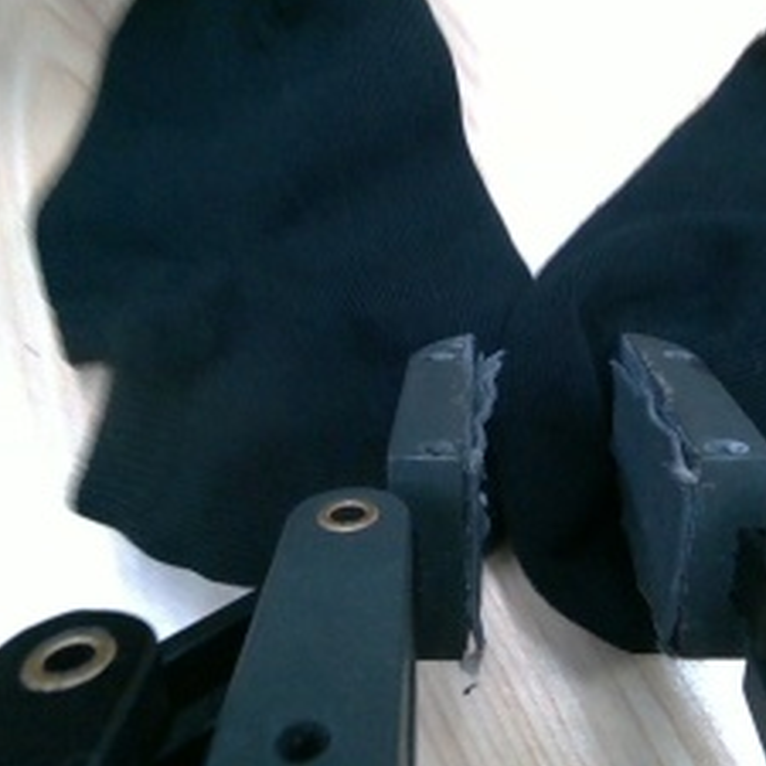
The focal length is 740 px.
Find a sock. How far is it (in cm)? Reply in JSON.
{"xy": [277, 246], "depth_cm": 12.9}
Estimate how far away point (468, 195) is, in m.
0.141
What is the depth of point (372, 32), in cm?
15.6
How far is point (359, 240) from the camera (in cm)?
13.2
